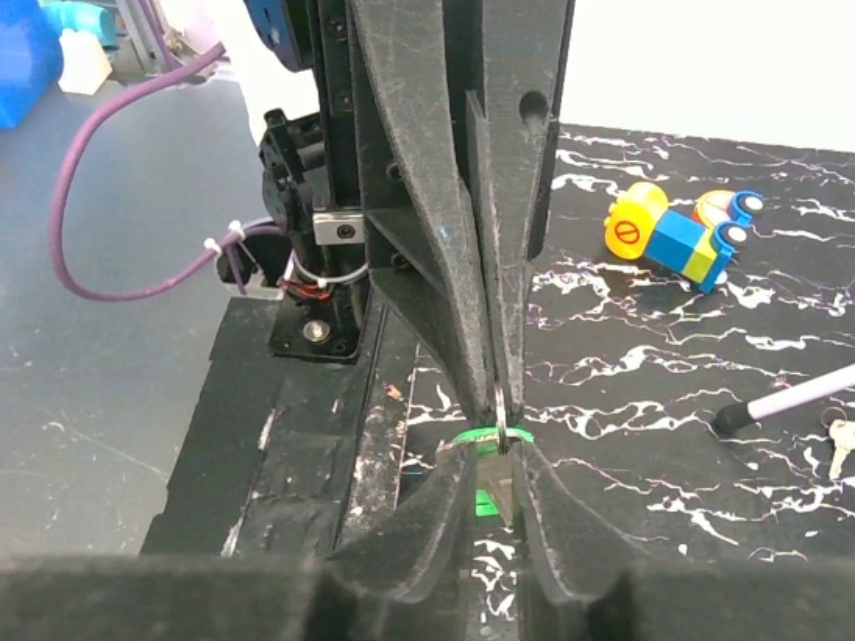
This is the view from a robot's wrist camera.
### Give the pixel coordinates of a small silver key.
(843, 440)

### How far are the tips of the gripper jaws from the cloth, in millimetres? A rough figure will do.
Not in the image

